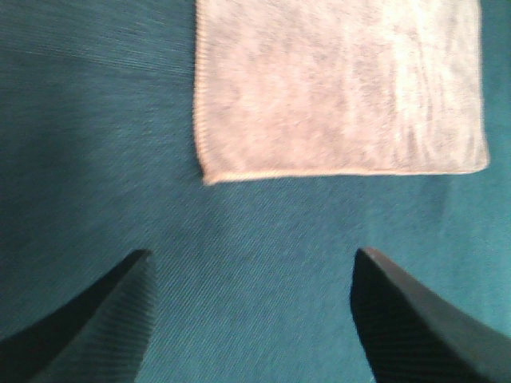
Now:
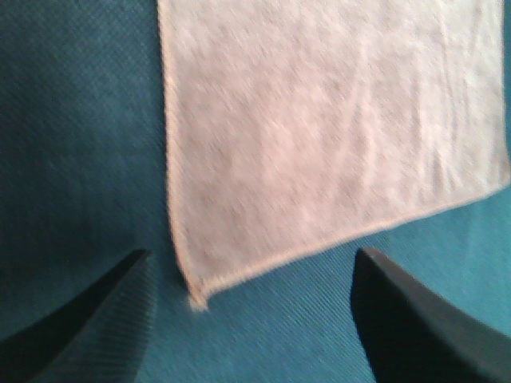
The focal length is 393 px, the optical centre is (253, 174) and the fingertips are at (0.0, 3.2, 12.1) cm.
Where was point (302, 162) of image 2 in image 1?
[294, 108]
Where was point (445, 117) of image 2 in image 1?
[420, 100]
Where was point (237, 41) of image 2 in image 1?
[248, 15]
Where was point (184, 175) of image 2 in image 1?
[206, 97]
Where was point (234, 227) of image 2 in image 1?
[240, 142]
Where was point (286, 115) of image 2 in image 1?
[282, 71]
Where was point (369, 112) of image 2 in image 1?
[350, 83]
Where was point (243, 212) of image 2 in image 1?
[247, 132]
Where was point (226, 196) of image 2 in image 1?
[235, 118]
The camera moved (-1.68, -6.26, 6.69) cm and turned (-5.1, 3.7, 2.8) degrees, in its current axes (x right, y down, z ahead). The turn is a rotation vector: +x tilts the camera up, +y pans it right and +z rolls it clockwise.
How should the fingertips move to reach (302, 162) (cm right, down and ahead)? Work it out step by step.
Match in image 1: (294, 108)
Lens distortion: small
With the camera's turn undone = (294, 108) rotated by (5.1, -3.7, -2.8) degrees = (265, 70)
Shift in y = 70 - 162 = -92 px
Pixels from centre = 70 - 174 = -104 px
Depth = (focal length × move down - pixels from centre × move ahead) / shift = (393 × (-6.26) - (-104) × 6.69) / (-92) = (-2460.18 - (-695.76)) / (-92) = -1764.42 / (-92) = 19.2 cm
Right of the camera = (x - centre x) × depth / focal length = (302 - 253) × 19.2 / 393 = 2.4 cm
Down from the camera = (y - centre y) × depth / focal length = (162 - 174) × 19.2 / 393 = -0.6 cm
From the fingertips = (right, down, depth) - fingertips = (2.4, -0.6, 19.2) - (0.0, 3.2, 12.1) = (2.4, -3.8, 7.1) cm
Is that point where the fingertips would close? no
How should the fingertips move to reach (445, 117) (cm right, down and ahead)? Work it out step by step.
Match in image 1: (420, 100)
Lens distortion: small
With the camera's turn undone = (420, 100) rotated by (5.1, -3.7, -2.8) degrees = (389, 58)
Shift in y = 58 - 117 = -59 px
Pixels from centre = 58 - 174 = -116 px
Depth = (focal length × move down - pixels from centre × move ahead) / shift = (393 × (-6.26) - (-116) × 6.69) / (-59) = (-2460.18 - (-776.04)) / (-59) = -1684.14 / (-59) = 28.5 cm
Right of the camera ≈ 13.7 cm
Down from the camera ≈ -4.0 cm
From the fingertips = (right, down, depth) - fingertips = (13.7, -4.0, 28.5) - (0.0, 3.2, 12.1) = (13.7, -7.2, 16.4) cm
Is that point where the fingertips would close? no
